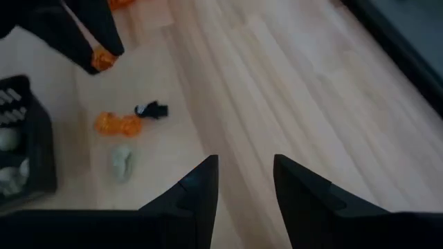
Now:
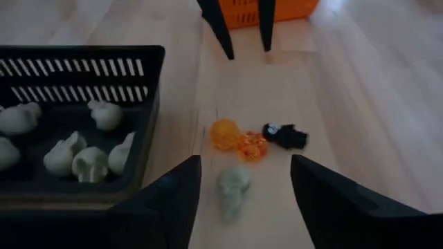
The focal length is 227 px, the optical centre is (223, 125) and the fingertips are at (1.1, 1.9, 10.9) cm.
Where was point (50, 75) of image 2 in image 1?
out of view
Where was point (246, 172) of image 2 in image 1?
[126, 147]
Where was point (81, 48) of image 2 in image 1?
out of view
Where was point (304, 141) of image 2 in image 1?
[166, 111]
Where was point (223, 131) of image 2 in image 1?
[104, 123]
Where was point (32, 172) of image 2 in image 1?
out of view
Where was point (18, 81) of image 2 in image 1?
out of view
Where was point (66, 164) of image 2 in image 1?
out of view
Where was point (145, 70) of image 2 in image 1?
[20, 94]
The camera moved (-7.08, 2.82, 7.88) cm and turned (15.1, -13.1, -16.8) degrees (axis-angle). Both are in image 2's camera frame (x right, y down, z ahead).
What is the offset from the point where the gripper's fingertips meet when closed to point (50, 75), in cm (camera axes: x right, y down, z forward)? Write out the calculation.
Same point in image 1: out of view, so can't triangulate
Estimated depth ≈ 17.7 cm
Right of the camera ≈ -13.7 cm
Down from the camera ≈ -4.0 cm
Offset = (right, down, depth) - fingertips = (-13.7, -4.0, 17.7) - (1.1, 1.9, 10.9) = (-14.8, -5.9, 6.8) cm
Is that point where the fingertips would close? no
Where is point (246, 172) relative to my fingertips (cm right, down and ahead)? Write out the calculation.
Same point in image 1: (126, 147)
Lens distortion: small
Without the rotation = (126, 147) rotated by (-15.1, 13.1, 16.8) degrees = (169, 184)
Parallax in x = 169 - 246 = -77 px
Pixels from centre = 169 - 223 = -54 px
Depth = (focal length * move right - pixels from centre * move ahead) / parallax = (227 * (-7.08) - (-54) * 7.88) / (-77) = (-1607.16 - (-425.52)) / (-77) = -1181.64 / (-77) = 15.3 cm
Right of the camera = (x - centre x) * depth / focal length = (246 - 223) * 15.3 / 227 = 1.6 cm
Down from the camera = (y - centre y) * depth / focal length = (172 - 125) * 15.3 / 227 = 3.2 cm
Offset = (right, down, depth) - fingertips = (1.6, 3.2, 15.3) - (1.1, 1.9, 10.9) = (0.5, 1.3, 4.4) cm
Is that point where the fingertips would close? no
